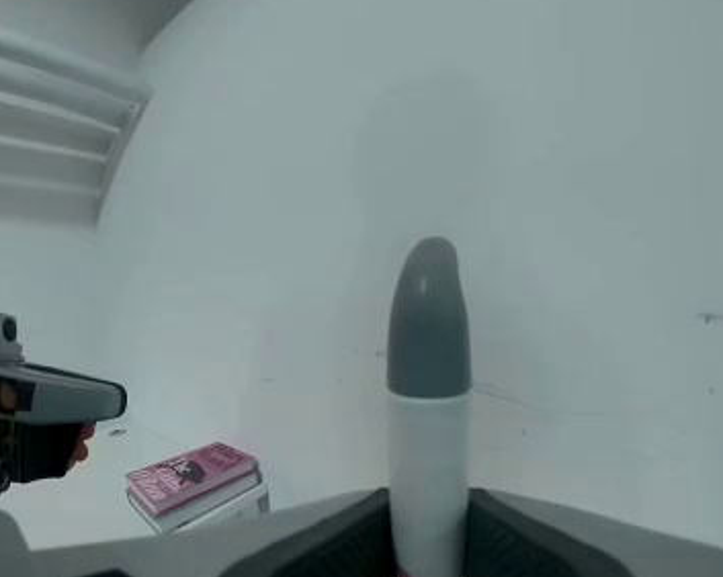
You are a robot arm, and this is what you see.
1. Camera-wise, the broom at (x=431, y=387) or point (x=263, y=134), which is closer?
Going with the broom at (x=431, y=387).
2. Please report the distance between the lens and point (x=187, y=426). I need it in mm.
806 millimetres.
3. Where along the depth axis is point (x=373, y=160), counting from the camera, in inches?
Estimated at 20.6 inches.
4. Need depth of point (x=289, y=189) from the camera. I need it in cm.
Its depth is about 61.7 centimetres.
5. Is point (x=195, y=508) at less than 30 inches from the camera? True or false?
true
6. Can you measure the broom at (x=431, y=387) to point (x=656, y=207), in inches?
Roughly 17.6 inches.
